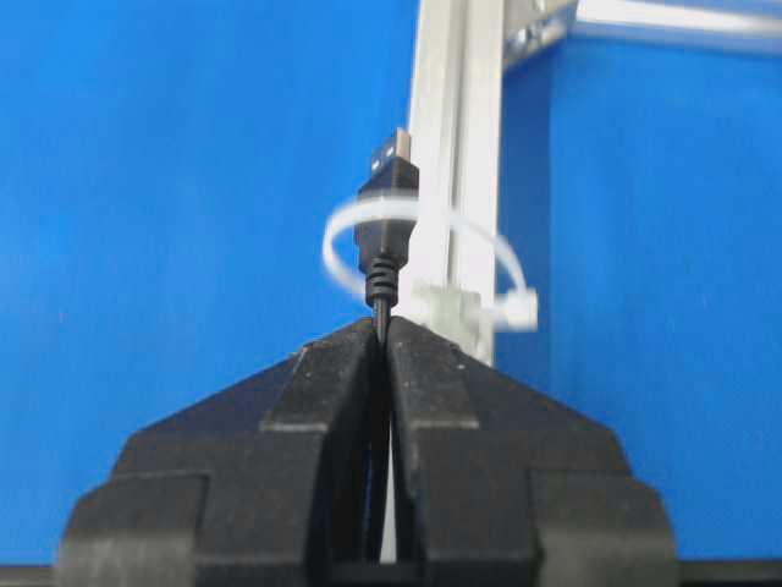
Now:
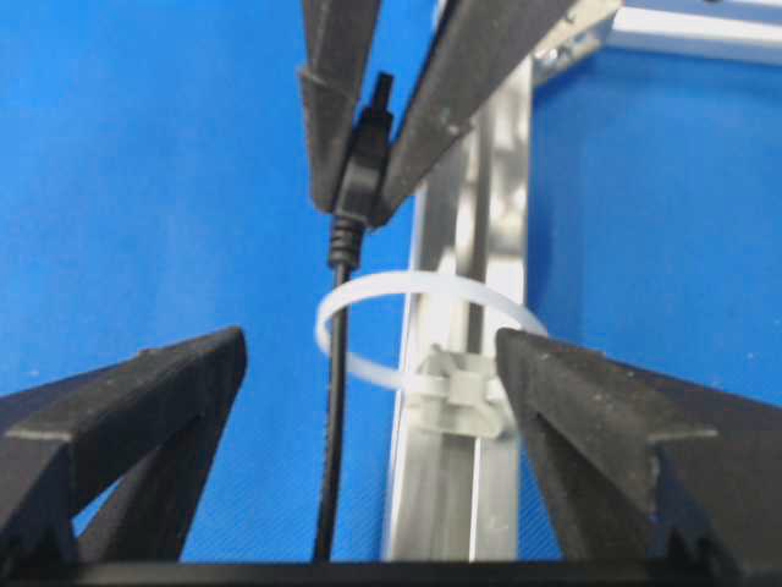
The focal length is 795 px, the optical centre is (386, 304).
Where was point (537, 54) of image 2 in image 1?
[507, 31]
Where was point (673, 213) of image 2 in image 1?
[635, 179]
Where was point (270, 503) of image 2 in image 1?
hidden
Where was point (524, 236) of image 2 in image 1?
[497, 192]
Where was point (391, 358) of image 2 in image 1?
hidden
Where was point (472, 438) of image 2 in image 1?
hidden
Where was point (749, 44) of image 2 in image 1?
[701, 32]
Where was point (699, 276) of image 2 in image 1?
[658, 234]
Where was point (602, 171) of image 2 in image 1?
[570, 143]
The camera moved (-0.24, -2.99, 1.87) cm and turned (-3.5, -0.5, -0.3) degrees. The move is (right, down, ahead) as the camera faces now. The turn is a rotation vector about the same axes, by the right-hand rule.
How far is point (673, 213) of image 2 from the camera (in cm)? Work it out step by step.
In image 1: (635, 179)
Lens distortion: small
Corrected for the turn = (635, 179) rotated by (3.5, 0.5, 0.3) degrees = (646, 130)
Parallax in y = 130 − 213 = -83 px
Pixels from centre = 130 − 304 = -174 px
Depth = (focal length × move down − pixels from centre × move ahead) / parallax = (795 × (-2.99) − (-174) × 1.87) / (-83) = (-2377.05 − (-325.38)) / (-83) = -2051.67 / (-83) = 24.7 cm
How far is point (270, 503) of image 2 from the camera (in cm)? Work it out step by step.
In image 1: hidden, so can't triangulate
Depth ≈ 20.4 cm
